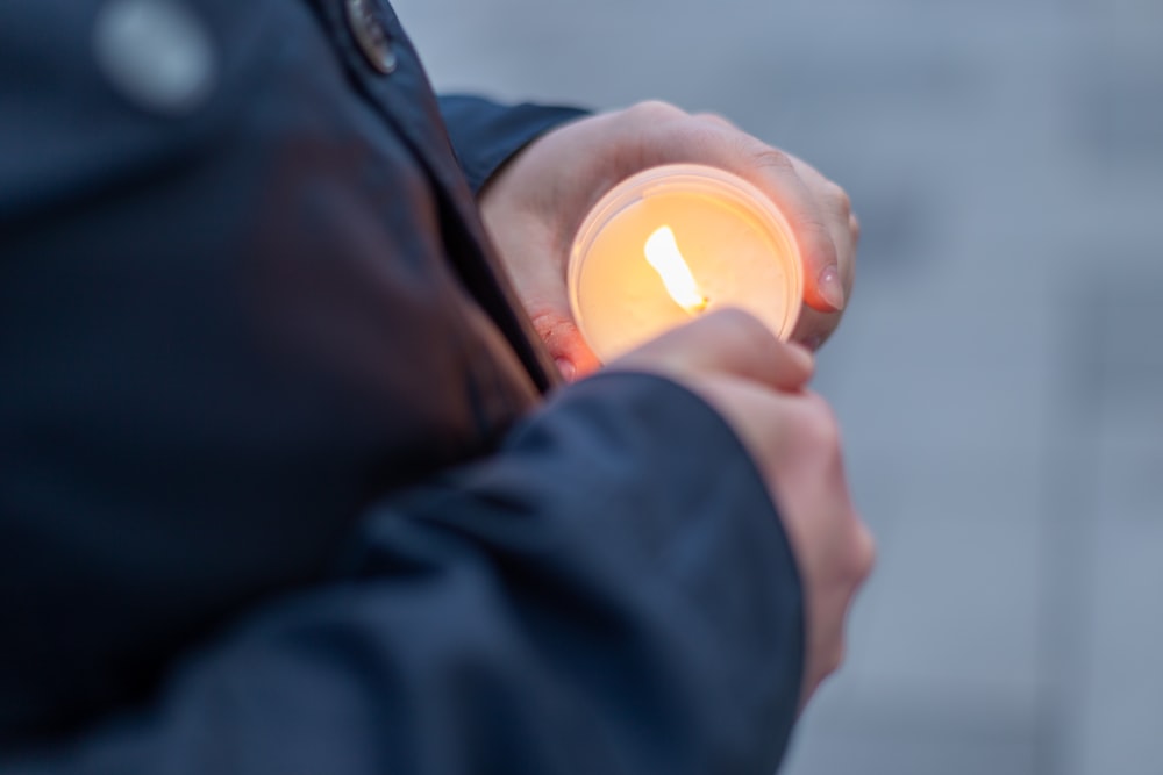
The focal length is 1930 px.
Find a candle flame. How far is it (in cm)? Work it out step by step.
Pixel: (673, 271)
Edge pixels: (654, 232), (697, 311)
Apparent size = √((697 - 654)² + (311 - 232)²) = 90 px
Actual size ≈ 2.4 cm
Depth = focal length × actual size / apparent size = 1930 × 2.4 / 90 = 51.5 cm
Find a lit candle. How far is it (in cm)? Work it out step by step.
Pixel: (680, 257)
Edge pixels: (569, 278), (792, 238)
Apparent size = √((792 - 569)² + (278 - 238)²) = 227 px
Actual size ≈ 6.0 cm
Depth = focal length × actual size / apparent size = 1930 × 6.0 / 227 = 51.0 cm
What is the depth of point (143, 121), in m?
0.36
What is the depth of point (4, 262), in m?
0.36
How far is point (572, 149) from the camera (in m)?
0.57
